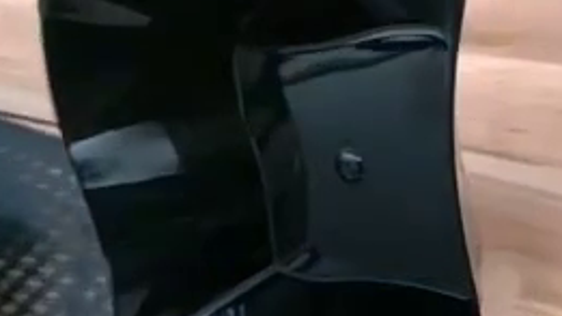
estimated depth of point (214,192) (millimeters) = 139
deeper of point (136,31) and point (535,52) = point (535,52)
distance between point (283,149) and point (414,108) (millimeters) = 28
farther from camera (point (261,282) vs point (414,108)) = point (261,282)
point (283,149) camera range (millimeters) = 132
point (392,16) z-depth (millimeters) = 111
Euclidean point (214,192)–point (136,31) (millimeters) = 32
